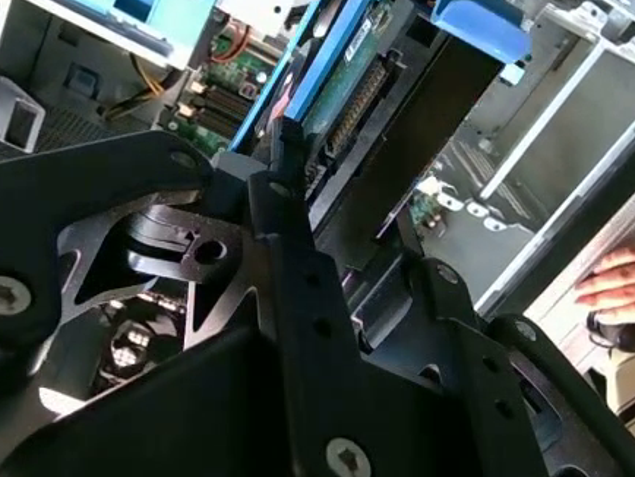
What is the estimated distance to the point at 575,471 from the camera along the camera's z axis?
10.3 cm

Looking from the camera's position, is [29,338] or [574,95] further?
[574,95]

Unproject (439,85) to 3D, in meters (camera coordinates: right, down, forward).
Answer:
(0.027, -0.034, 0.127)

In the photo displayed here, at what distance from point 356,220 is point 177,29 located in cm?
17.8

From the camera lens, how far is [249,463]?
0.068m

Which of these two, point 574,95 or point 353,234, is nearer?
point 353,234

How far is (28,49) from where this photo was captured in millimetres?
414

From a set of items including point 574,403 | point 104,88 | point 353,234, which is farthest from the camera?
point 104,88

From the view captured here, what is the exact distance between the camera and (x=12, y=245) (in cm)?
7.4

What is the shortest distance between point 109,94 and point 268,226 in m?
0.390

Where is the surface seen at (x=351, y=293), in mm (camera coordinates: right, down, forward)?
(9, 14, 147)

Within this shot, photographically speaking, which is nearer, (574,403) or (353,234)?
(574,403)

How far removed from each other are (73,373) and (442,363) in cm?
38.8

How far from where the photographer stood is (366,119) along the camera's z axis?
0.135 metres

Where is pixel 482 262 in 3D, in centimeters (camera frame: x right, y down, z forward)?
(11.8, 1.7, 42.1)

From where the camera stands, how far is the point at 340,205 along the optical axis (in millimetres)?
142

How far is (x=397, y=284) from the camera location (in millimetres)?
136

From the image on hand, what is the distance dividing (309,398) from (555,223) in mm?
308

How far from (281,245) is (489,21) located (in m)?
0.064

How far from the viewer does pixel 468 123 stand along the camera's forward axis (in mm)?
484

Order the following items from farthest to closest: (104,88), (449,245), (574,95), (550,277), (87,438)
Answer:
(449,245) > (104,88) > (574,95) > (550,277) > (87,438)

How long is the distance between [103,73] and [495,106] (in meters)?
0.315

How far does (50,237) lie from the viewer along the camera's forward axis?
7.8 centimetres
